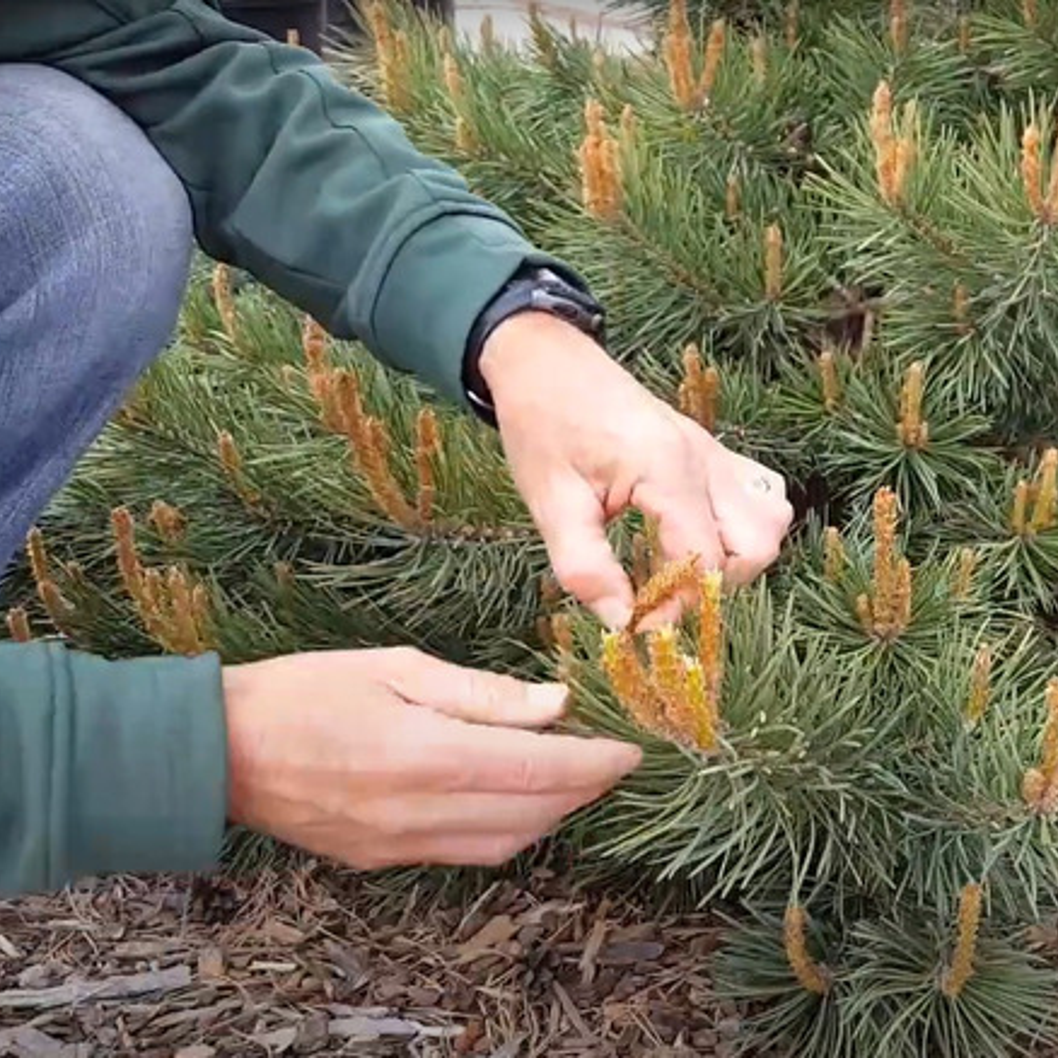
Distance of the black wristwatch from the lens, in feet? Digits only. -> 3.9
